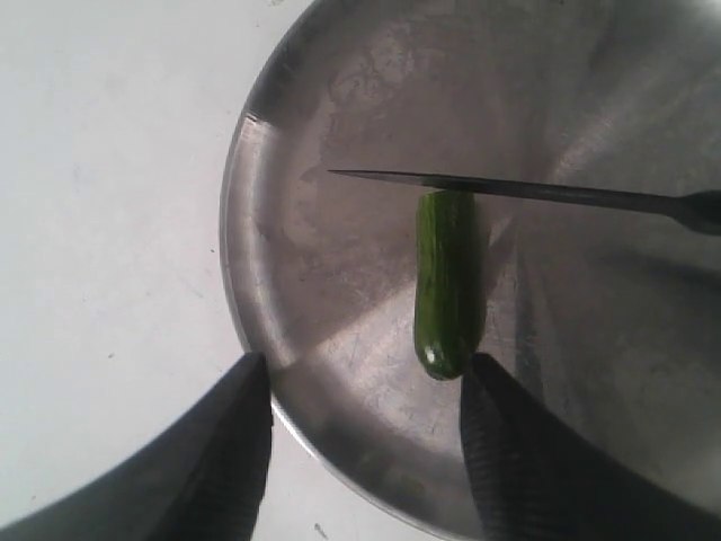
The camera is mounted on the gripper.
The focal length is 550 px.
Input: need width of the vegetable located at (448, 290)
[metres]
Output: 0.026 metres.
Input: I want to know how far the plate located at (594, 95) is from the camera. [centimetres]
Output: 23.1 centimetres.
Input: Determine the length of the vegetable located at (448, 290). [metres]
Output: 0.072 metres.
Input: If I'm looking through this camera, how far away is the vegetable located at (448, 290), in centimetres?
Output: 21.1 centimetres.
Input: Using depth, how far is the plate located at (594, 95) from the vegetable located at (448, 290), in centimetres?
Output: 10.3 centimetres.
